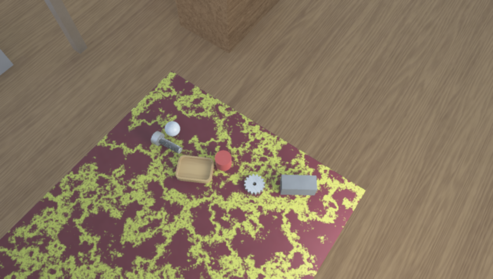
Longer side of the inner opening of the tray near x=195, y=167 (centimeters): 9
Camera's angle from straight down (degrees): 28
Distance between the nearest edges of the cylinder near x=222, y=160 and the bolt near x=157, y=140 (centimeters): 10
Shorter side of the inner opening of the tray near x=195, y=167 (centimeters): 6
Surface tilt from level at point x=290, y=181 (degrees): 0
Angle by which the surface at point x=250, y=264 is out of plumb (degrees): 90
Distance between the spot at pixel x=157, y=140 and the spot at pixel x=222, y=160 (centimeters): 20
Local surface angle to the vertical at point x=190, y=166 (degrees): 90
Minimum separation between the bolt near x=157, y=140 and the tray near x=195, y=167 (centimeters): 1
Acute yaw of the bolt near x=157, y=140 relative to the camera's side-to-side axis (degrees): 30
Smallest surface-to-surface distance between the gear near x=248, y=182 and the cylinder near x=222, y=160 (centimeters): 6
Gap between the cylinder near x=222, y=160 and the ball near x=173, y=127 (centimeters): 14
